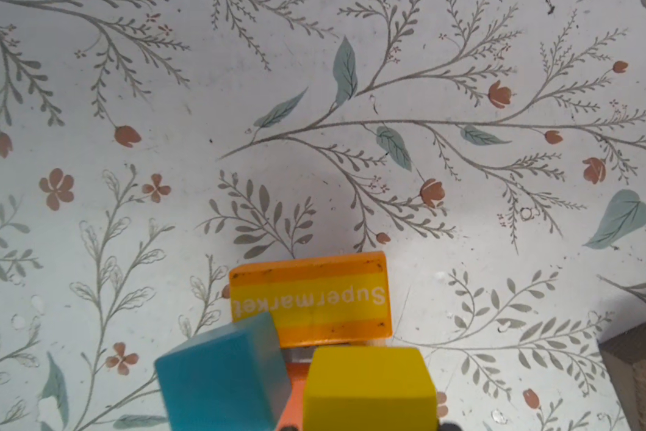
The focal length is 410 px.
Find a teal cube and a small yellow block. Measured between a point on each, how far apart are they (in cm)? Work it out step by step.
Teal cube: at (226, 387), depth ~ 12.0 cm
Small yellow block: at (327, 303), depth ~ 14.9 cm
Difference across the image ~ 3.1 cm
Depth difference = 14.9 - 12.0 = 2.9 cm
Straight-line distance = sqrt(difference across the image**2 + depth difference**2) = sqrt(3.1**2 + 2.9**2) = 4.2 cm
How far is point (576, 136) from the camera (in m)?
0.194
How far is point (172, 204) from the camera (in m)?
0.191
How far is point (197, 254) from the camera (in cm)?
19.2
